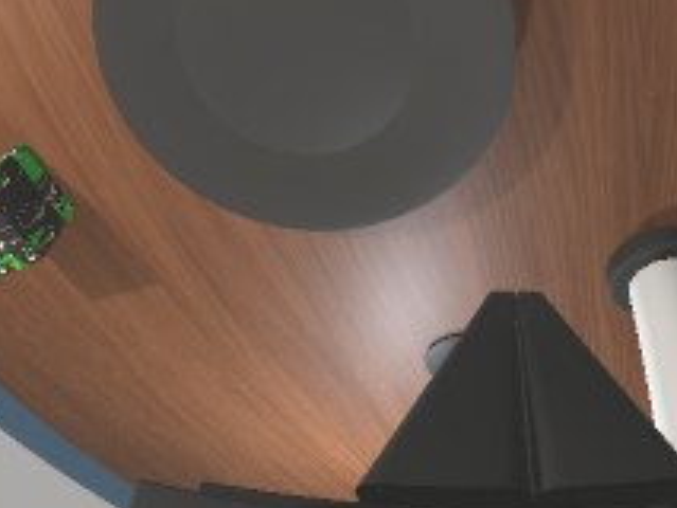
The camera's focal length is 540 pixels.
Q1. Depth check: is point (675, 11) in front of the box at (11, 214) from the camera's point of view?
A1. yep

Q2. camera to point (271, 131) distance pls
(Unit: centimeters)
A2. approx. 35.6 centimeters

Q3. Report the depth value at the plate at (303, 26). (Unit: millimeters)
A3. approx. 296 millimeters

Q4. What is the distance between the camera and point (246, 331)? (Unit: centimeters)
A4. approx. 54.7 centimeters

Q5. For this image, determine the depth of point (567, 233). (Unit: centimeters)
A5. approx. 37.1 centimeters

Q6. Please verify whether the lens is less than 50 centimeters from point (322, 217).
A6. yep

